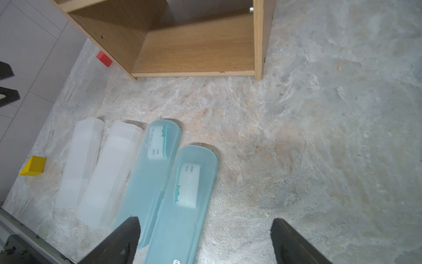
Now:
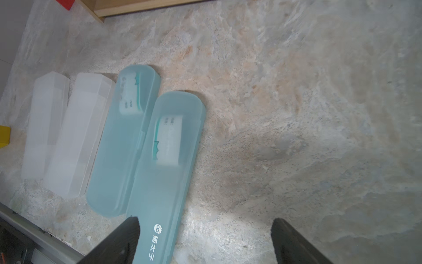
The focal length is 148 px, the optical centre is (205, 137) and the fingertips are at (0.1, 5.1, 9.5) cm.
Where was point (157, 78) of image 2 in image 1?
[179, 132]
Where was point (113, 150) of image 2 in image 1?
[140, 189]
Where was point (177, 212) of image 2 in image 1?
[193, 249]
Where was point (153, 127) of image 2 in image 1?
[175, 173]
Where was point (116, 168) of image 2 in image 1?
[141, 205]
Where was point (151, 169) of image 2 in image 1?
[173, 209]
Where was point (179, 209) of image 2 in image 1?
[195, 246]
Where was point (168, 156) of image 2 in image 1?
[188, 199]
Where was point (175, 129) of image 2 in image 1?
[194, 177]
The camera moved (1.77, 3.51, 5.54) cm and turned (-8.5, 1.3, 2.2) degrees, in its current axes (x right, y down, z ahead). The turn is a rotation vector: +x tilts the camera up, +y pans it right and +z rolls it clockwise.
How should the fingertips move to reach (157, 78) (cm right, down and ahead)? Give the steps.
In image 1: (179, 132)
Lens distortion: small, but non-square pixels can throw off triangulation
Estimated depth ≈ 23.6 cm
Right of the camera ≈ -7.7 cm
Down from the camera ≈ -8.8 cm
From the fingertips = (right, down, depth) − fingertips = (-7.7, -8.8, 23.6) − (0.1, 5.1, 9.5) = (-7.8, -13.9, 14.1) cm
Is that point where the fingertips would close? no
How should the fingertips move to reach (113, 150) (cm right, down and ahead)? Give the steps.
In image 1: (140, 189)
Lens distortion: small
Corrected for the turn = (140, 189) rotated by (8.5, -1.3, -2.2) degrees = (140, 168)
Parallax in x = 140 − 113 = 27 px
Pixels from centre = 140 − 205 = -65 px
Depth = (focal length × move right − pixels from centre × move ahead) / parallax = (148 × 1.77 − (-65) × 5.54) / 27 = (261.96 − (-360.1)) / 27 = 622.06 / 27 = 23.0 cm
Right of the camera ≈ -14.3 cm
Down from the camera ≈ 1.8 cm
From the fingertips = (right, down, depth) − fingertips = (-14.3, 1.8, 23.0) − (0.1, 5.1, 9.5) = (-14.4, -3.3, 13.5) cm
Is that point where the fingertips would close? no
